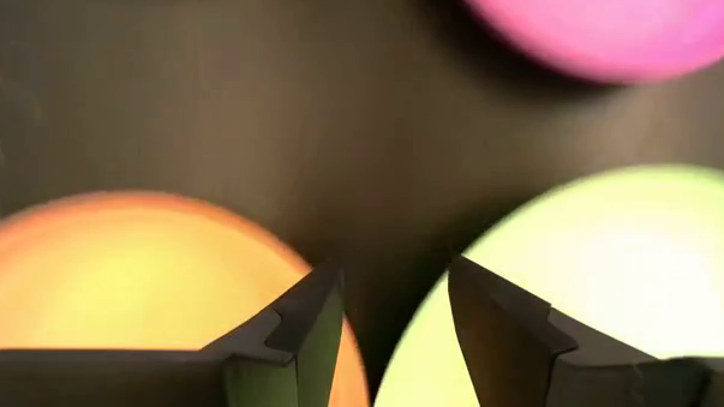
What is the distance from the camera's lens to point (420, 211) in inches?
7.41

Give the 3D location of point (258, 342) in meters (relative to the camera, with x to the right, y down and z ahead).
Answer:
(-0.016, 0.021, 0.059)

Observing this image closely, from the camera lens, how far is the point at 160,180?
0.561ft

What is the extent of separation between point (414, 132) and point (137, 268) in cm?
13.9

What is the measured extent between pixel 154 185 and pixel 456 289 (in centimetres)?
14.0

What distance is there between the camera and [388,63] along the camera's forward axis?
7.35 inches

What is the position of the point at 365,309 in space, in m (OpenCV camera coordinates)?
(0.002, 0.050, 0.183)

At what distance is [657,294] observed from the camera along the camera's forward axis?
0.194 metres

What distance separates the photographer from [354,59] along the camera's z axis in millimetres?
184

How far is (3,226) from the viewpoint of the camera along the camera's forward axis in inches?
6.35

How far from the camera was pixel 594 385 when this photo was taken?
0.050m

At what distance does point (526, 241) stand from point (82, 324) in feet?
0.627

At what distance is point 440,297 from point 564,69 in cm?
12.4

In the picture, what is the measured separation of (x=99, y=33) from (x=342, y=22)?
0.108 m

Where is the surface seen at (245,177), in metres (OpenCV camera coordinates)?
(-0.053, -0.012, 0.176)

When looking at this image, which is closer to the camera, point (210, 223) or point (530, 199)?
point (210, 223)

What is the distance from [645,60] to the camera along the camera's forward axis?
182 mm

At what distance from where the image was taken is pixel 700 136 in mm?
212

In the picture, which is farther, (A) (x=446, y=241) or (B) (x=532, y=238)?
(A) (x=446, y=241)

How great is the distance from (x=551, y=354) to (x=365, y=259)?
0.420 ft

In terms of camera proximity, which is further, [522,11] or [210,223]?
[522,11]
